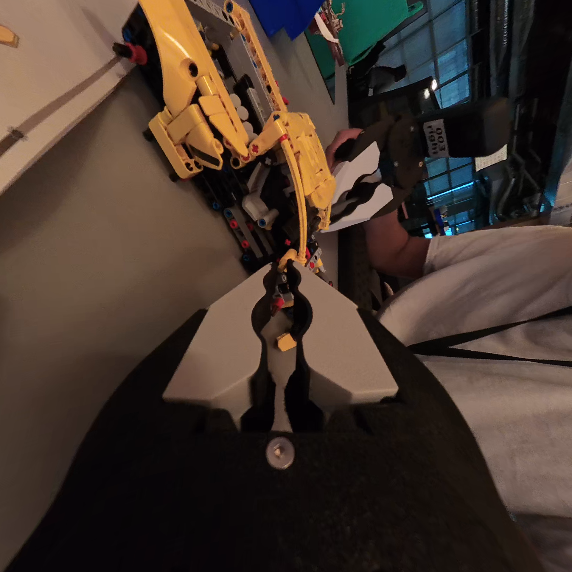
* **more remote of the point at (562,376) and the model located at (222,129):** the point at (562,376)
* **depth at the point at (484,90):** 454.5cm
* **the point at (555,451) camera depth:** 25.1cm
